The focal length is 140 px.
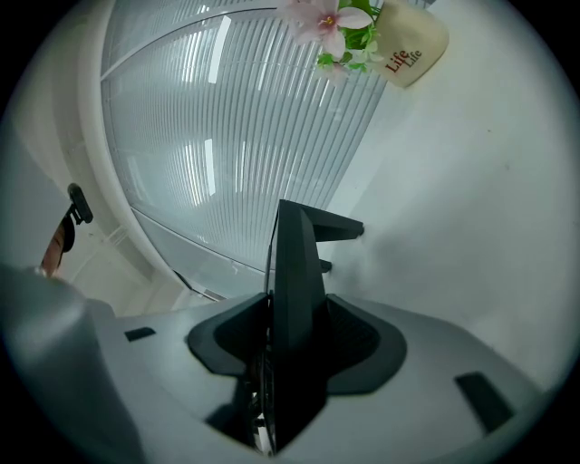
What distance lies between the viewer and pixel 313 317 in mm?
84

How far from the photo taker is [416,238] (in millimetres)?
85

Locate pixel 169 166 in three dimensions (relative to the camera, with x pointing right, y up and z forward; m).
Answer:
(-0.554, 0.283, 0.467)

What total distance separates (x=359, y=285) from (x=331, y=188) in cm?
33.1

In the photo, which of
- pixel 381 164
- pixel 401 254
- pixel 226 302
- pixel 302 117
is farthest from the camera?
pixel 302 117

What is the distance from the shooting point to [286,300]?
0.282 ft

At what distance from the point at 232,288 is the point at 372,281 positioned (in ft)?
4.268

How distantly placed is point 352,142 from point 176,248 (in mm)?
1371

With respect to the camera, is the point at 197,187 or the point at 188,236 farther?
the point at 188,236

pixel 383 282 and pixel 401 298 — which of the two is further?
pixel 383 282

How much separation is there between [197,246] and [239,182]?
633 mm

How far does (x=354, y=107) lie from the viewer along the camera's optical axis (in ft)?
0.835

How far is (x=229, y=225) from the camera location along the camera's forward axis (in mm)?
614

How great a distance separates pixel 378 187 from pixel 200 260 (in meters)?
1.181

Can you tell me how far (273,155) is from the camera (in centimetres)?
38.3

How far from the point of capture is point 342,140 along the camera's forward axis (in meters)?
0.316

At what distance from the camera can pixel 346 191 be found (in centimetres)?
30.2

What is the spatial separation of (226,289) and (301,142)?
1399 millimetres

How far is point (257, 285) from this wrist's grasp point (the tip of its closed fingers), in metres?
0.933

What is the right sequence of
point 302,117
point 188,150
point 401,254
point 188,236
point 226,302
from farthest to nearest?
1. point 188,236
2. point 188,150
3. point 302,117
4. point 401,254
5. point 226,302

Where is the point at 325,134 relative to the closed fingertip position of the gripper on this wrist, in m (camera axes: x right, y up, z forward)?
(0.096, 0.303, 0.211)

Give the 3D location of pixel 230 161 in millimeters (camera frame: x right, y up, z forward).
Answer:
(-210, 228, 417)

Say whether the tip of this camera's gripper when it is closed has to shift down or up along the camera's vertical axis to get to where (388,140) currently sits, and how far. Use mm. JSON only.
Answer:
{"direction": "up", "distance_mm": 182}

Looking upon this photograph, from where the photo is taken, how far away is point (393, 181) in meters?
0.129

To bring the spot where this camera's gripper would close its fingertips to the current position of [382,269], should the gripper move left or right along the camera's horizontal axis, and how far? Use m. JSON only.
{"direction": "right", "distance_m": 0.093}

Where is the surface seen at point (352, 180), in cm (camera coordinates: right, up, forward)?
(13.3, 10.5, 27.8)

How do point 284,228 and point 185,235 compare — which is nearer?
point 284,228
